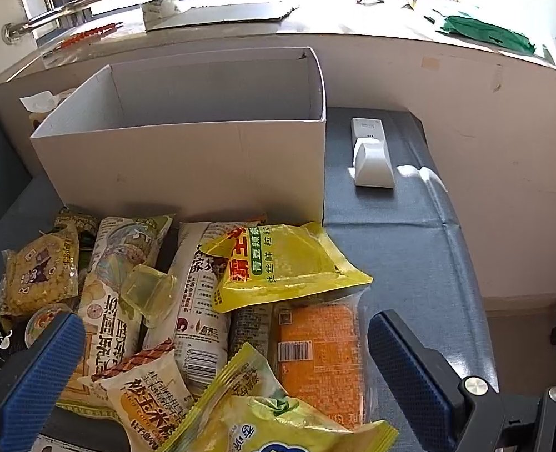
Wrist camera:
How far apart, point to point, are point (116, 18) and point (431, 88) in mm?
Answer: 883
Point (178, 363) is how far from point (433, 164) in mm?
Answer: 373
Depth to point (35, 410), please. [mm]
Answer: 62
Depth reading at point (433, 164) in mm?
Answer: 405
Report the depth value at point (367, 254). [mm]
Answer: 306
